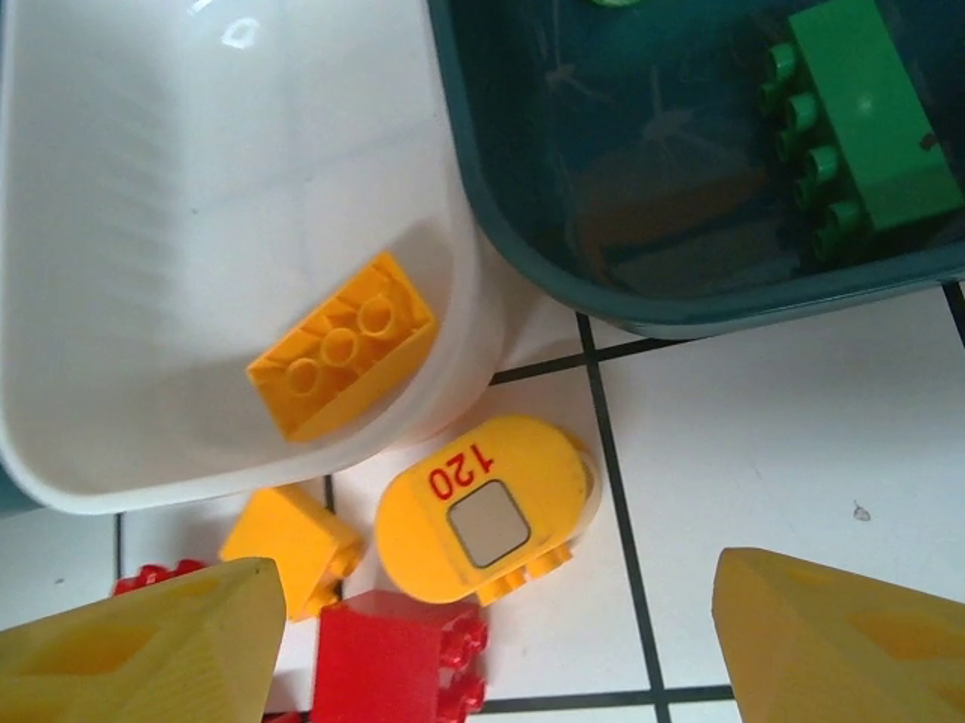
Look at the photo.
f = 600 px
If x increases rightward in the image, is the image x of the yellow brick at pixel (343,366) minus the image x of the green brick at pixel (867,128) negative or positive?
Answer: negative
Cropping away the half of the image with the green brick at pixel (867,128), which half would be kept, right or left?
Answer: left
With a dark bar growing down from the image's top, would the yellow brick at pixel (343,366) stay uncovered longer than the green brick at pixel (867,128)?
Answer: yes
